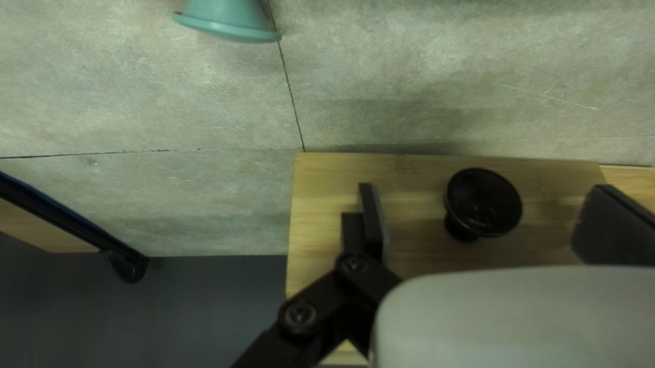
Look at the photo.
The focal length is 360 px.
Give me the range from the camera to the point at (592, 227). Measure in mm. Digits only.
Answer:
142
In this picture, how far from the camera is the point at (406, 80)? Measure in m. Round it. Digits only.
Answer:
0.25
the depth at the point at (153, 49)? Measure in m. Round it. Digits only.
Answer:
0.23
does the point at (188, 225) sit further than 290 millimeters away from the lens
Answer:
yes
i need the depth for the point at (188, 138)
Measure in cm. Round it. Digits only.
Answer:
31
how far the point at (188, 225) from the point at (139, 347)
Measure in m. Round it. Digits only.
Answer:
0.26
